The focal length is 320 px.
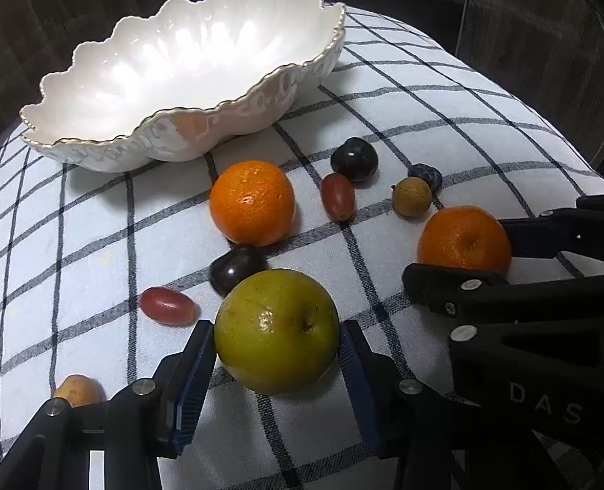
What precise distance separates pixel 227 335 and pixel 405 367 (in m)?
0.080

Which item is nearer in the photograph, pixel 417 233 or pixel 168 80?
pixel 417 233

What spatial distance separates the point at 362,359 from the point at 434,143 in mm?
170

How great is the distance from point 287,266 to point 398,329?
0.063 metres

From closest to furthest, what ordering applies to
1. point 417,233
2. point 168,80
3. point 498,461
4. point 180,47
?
point 498,461
point 417,233
point 168,80
point 180,47

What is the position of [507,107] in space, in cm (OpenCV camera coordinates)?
(18.6, -12.1, 21.7)

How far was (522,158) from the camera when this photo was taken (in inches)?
7.33

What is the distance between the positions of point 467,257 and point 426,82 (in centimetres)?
19.7

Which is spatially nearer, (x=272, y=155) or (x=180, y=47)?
(x=272, y=155)

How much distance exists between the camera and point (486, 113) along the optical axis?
0.698 ft

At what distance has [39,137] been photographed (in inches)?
6.17

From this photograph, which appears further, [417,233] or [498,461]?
[417,233]

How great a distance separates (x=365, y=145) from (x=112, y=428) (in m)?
0.176

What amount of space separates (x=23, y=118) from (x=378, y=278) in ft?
0.932

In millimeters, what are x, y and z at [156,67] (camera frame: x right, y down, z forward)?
(-154, -195, 278)

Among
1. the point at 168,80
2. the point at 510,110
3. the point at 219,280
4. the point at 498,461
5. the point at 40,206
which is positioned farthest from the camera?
the point at 168,80

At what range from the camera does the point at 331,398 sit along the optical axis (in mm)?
123

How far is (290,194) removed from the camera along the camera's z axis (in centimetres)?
15.6

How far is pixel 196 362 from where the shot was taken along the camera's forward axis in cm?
8.6

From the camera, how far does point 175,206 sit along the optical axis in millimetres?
186

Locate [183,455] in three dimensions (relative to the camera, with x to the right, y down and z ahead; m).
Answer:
(-0.050, 0.093, 0.108)

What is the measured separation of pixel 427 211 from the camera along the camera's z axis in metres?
0.171

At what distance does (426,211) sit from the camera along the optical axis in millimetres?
170
